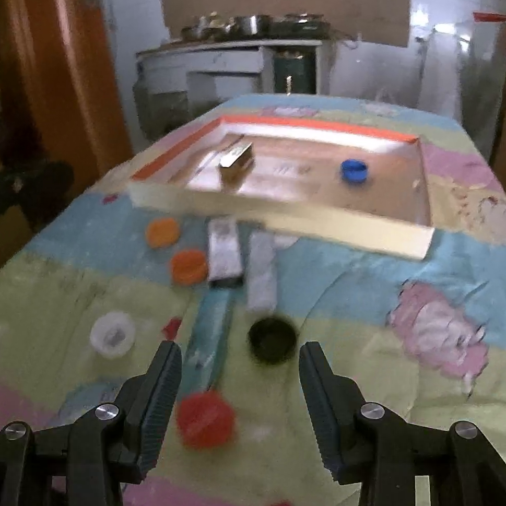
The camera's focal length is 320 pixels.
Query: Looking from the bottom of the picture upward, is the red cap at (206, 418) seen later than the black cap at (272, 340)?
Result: No
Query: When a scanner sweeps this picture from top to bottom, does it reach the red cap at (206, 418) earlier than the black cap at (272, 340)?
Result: No
